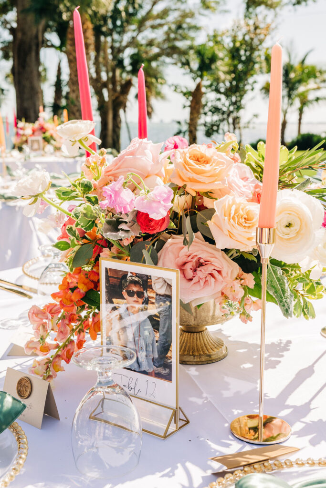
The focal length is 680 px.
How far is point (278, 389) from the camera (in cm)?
101.9
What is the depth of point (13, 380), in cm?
93.9
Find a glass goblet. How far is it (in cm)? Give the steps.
Pixel: (105, 418)
Edges: (104, 345), (106, 478)
Span in the image = √((106 - 104)² + (478 - 345)²) = 133 px
Physical span ≈ 15.7 cm
Distance from the camera = focal length · physical span / span in the image = 680 · 15.7 / 133 = 80.3 cm
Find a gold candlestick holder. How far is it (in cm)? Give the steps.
Pixel: (261, 421)
Edges: (261, 443), (265, 228)
Span in the image = √((265 - 261)² + (443 - 228)²) = 215 px
Physical span ≈ 28.0 cm
Distance from the camera = focal length · physical span / span in the image = 680 · 28.0 / 215 = 88.6 cm
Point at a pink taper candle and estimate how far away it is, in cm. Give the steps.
Pixel: (272, 143)
Edges: (267, 227), (278, 44)
Span in the image = √((278 - 267)² + (227 - 44)²) = 183 px
Physical span ≈ 21.2 cm
Distance from the camera = focal length · physical span / span in the image = 680 · 21.2 / 183 = 78.8 cm
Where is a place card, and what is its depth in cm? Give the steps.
Pixel: (253, 456)
Edges: (209, 458), (298, 447)
Span in the image = √((298 - 209)² + (458 - 447)²) = 90 px
Physical span ≈ 10.9 cm
Distance from the camera = focal length · physical span / span in the image = 680 · 10.9 / 90 = 82.4 cm
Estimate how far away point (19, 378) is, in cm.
93.4
